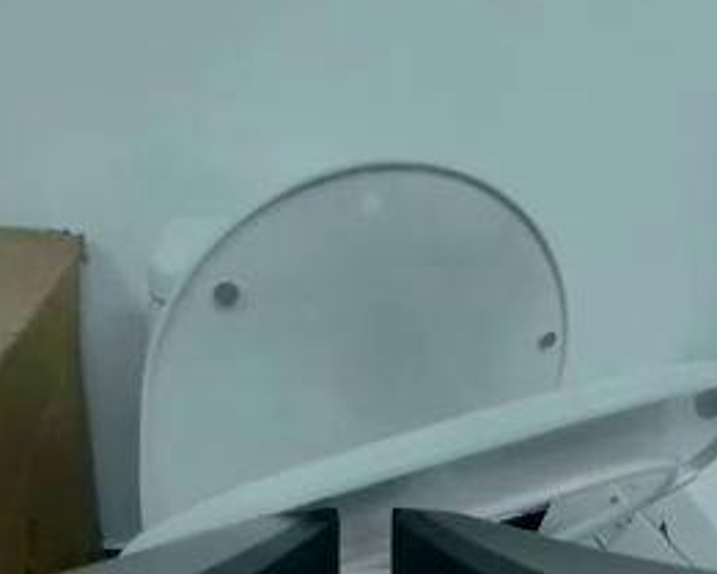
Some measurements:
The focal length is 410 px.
| lid (x, y) | (355, 322) |
| point (550, 358) depth from viewpoint (cm) | 36 |
| camera proximity point (635, 64) vs point (421, 223) | point (421, 223) |
